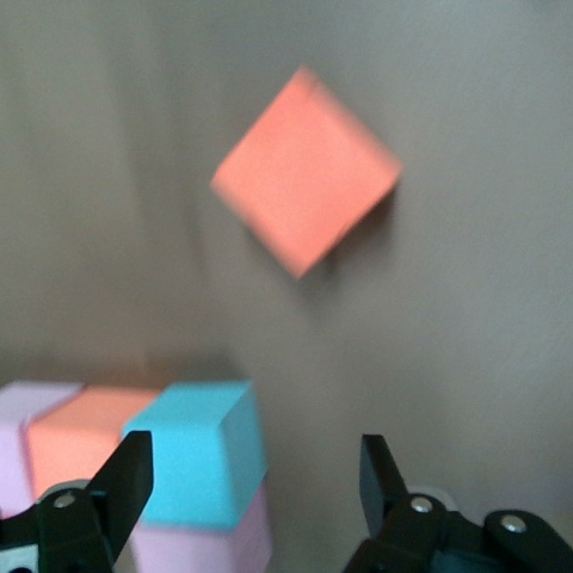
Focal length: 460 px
Q1. Up or down: which image direction moves the gripper toward the pink block at (164, 549)?
A1. down

Q2. From the gripper, is the pink block at (164, 549) toward the left or right edge of the image?
A2. left

Q3. In comparison with the orange block at (309, 170), is the pink block at (164, 549) positioned left or right in the photo?
A3. left

Q4. Toward the pink block at (164, 549), does the orange block at (309, 170) need to move up or down in the image?
A4. down

Q5. Moving the gripper 34 mm ahead, are its fingertips carried past the orange block at (309, 170)?
A5. No

Q6. Would the fingertips end up beyond the pink block at (164, 549) if the gripper moved forward exactly 200 mm?
A6. Yes

